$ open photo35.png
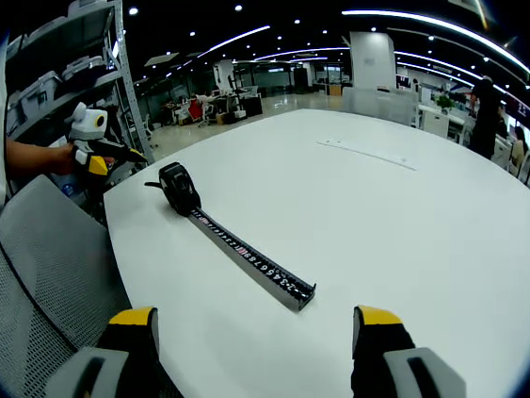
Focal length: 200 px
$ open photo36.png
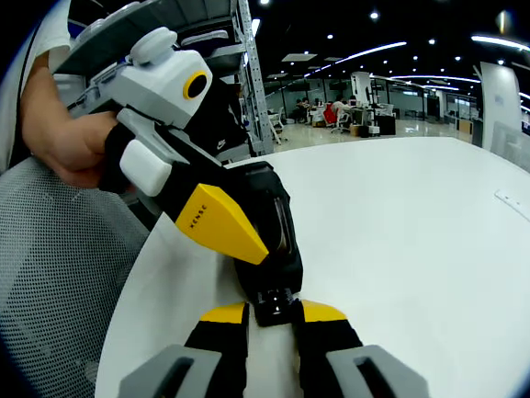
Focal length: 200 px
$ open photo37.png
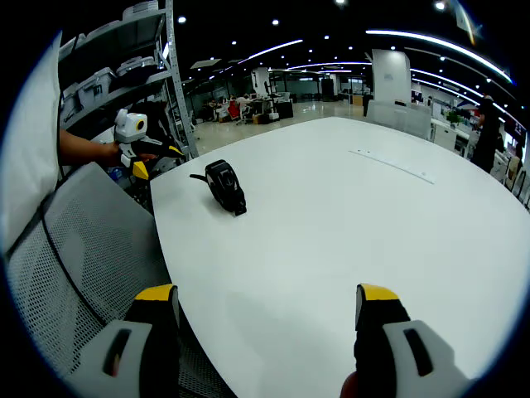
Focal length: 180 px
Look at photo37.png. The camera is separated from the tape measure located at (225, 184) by 30.4cm.
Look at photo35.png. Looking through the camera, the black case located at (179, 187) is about 31.2cm away.
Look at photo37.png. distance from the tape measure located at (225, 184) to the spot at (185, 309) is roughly 21.5cm
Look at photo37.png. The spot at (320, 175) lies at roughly 40.3cm from the camera.
